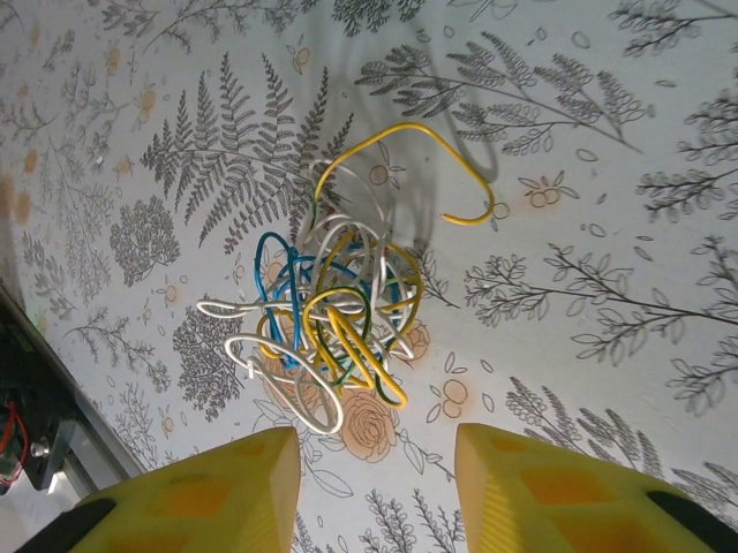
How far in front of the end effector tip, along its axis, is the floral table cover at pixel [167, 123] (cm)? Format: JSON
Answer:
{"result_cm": 20.5}
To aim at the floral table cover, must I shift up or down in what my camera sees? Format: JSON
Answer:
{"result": "up"}
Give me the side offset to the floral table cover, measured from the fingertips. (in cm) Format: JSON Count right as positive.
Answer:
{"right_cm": -11.9}
